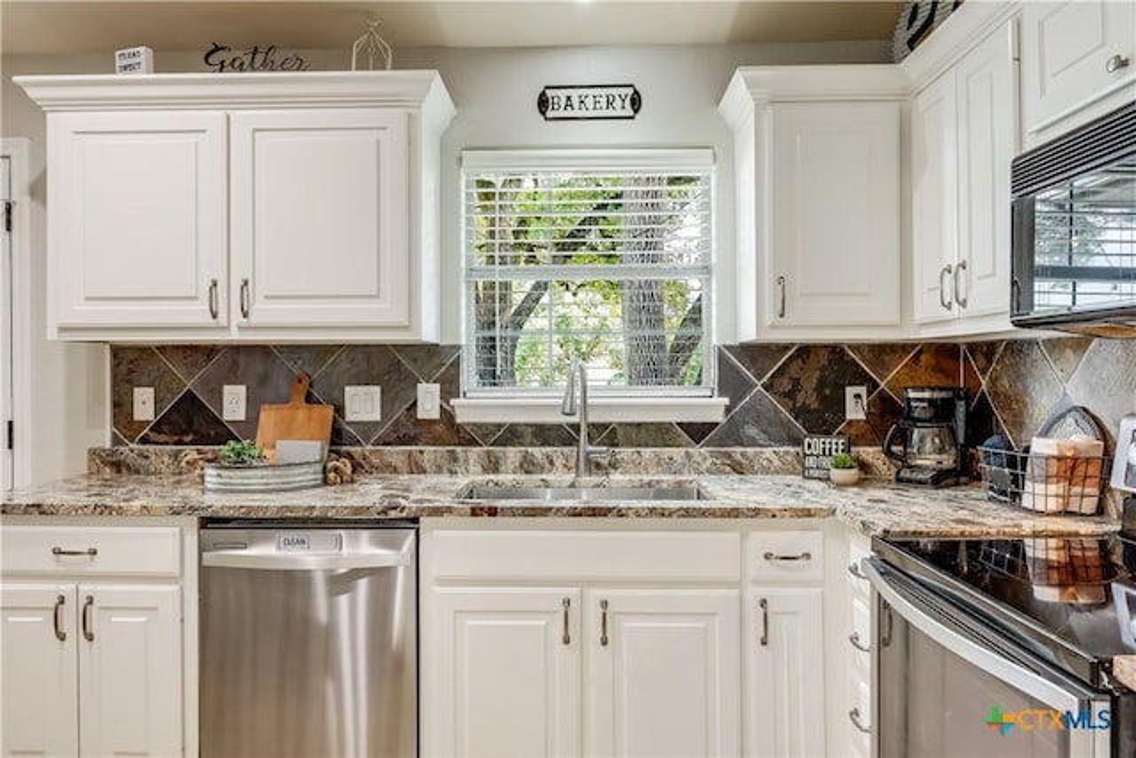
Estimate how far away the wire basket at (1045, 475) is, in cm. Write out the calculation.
Edges: (980, 471), (1105, 488)
Actual size ~ 30.5 cm
Size in the image = sqrt((1105 - 980)**2 + (488 - 471)**2) = 126 px
Focal length ~ 760 px
Depth = focal length * actual size / size in the image = 760 * 30.5 / 126 = 184.0 cm
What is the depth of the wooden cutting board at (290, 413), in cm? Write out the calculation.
Edges: (304, 373), (268, 461)
Actual size ~ 32.0 cm
Size in the image = sqrt((304 - 268)**2 + (461 - 373)**2) = 95 px
Depth = focal length * actual size / size in the image = 760 * 32.0 / 95 = 256.0 cm
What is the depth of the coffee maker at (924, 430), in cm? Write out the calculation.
Edges: (924, 386), (924, 484)
Actual size ~ 30.0 cm
Size in the image = 484 - 386 = 98 px
Depth = focal length * actual size / size in the image = 760 * 30.0 / 98 = 232.7 cm
